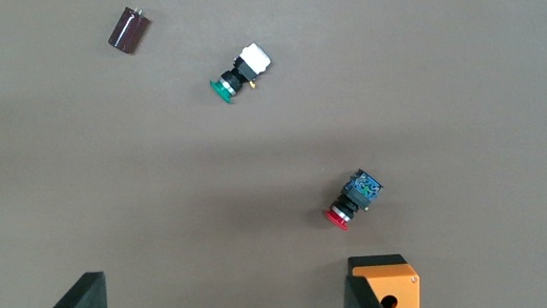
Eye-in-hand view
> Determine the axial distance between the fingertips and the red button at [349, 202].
36.4 cm forward.
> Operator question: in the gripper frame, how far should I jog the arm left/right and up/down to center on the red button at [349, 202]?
Shift 13.7 cm right and 7.0 cm down.
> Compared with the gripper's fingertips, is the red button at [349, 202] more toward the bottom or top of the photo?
The red button at [349, 202] is nearer the top of the photo than the gripper's fingertips.
